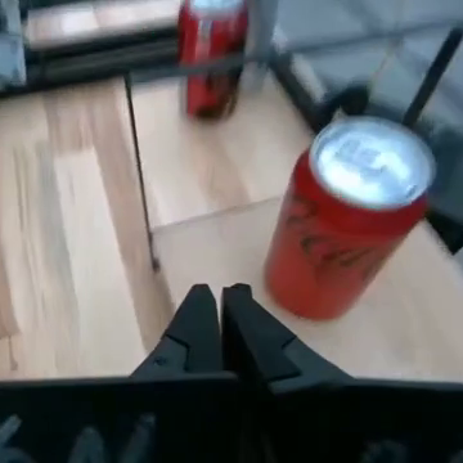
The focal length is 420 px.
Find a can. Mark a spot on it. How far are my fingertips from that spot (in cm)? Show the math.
Where the fingertips would meet: at (221, 304), depth: about 10.9 cm
Can: at (353, 207), depth: about 19.1 cm
Forward = object depth - fingertip depth = 19.1 - 10.9 = 8.2 cm
Right of the fingertips: about 6.8 cm
Down from the fingertips: about -3.0 cm
Total distance = sqrt(forward^2 + right^2 + down^2) = sqrt(8.2^2 + 6.8^2 + (-3.0)^2) = 11.1 cm
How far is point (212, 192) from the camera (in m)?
0.405
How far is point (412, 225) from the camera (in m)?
0.196
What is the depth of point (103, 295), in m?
0.345
